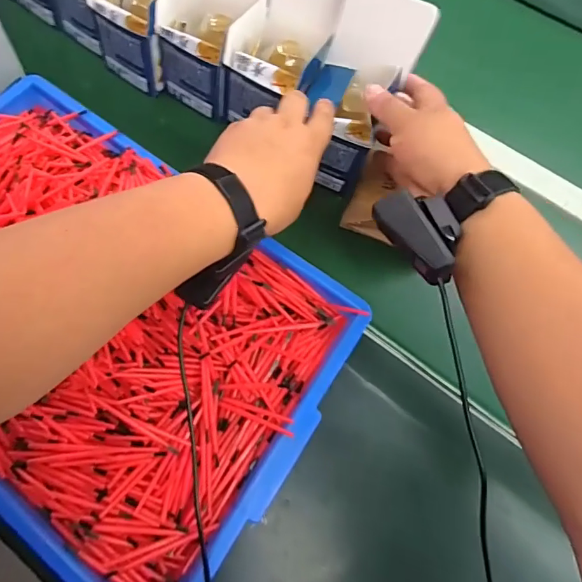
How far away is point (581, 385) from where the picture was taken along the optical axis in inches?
10.93

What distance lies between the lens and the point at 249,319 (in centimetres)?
41.6

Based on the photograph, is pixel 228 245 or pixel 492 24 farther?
pixel 492 24

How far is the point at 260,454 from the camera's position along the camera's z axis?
38.2cm

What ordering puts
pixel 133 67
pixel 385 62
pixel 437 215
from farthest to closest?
pixel 133 67 → pixel 385 62 → pixel 437 215

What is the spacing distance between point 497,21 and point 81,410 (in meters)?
0.753

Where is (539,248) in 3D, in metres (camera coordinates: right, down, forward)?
(0.151, -0.030, 0.307)

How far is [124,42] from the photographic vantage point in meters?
0.456

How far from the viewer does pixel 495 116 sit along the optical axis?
0.731 metres

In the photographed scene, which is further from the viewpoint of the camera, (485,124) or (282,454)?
(485,124)

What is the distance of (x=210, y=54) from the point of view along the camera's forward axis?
436mm

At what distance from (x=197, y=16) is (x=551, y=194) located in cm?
45.0

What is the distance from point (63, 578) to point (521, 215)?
38.8cm

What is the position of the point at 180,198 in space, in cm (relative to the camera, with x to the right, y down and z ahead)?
(-6.9, -5.8, 27.3)

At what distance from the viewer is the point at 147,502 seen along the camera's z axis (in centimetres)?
35.9

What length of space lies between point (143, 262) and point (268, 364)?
17.7cm

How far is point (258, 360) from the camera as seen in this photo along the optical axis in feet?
1.346

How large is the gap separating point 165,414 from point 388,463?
0.197m

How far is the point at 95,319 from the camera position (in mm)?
241

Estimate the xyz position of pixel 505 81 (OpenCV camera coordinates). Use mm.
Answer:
(324, -324, 705)

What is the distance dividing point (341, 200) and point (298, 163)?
0.163 metres

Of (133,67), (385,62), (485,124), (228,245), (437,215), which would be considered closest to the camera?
(228,245)
